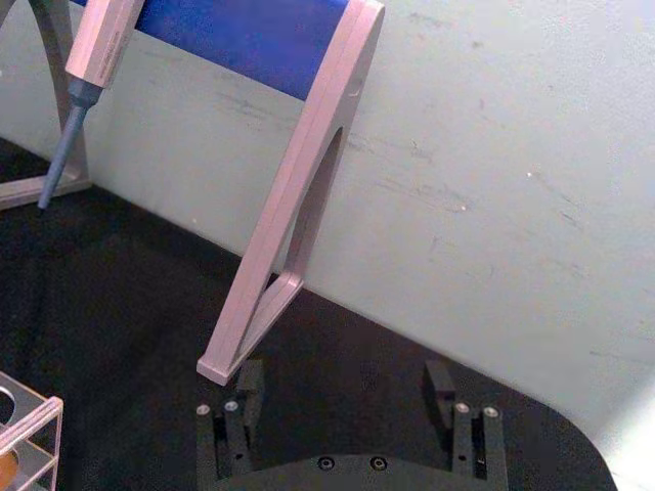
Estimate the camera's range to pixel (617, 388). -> about 39.7 cm
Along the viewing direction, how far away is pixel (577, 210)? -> about 35.3 cm
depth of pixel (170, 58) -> about 40.9 cm
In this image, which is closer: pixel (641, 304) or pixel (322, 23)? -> pixel (322, 23)
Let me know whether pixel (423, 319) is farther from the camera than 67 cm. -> nope
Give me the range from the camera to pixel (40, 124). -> about 48.5 cm
